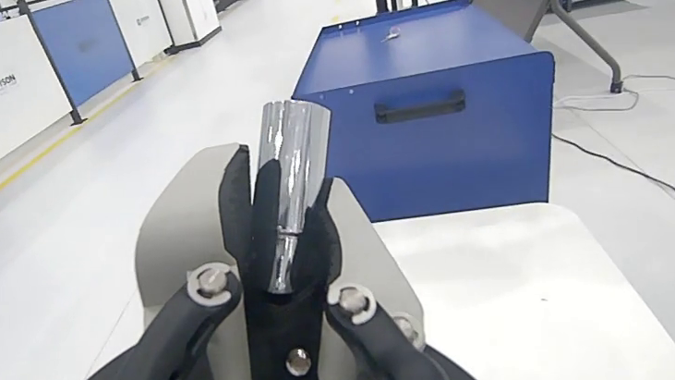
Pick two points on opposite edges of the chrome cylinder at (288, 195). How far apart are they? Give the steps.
True span ≈ 5.2 cm
Edge pixels: (280, 292), (297, 100)
Span in the image = √((297 − 280)² + (292 − 100)²) = 193 px
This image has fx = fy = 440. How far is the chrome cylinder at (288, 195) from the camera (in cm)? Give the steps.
Distance from the camera = focal length × true span ÷ span in the image = 440 × 5.2 ÷ 193 = 11.9 cm
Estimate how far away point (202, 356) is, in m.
0.081
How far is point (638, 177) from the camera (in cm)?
165.2
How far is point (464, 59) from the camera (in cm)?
71.7
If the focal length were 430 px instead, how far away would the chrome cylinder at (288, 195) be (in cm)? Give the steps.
Distance from the camera = focal length × true span ÷ span in the image = 430 × 5.2 ÷ 193 = 11.6 cm
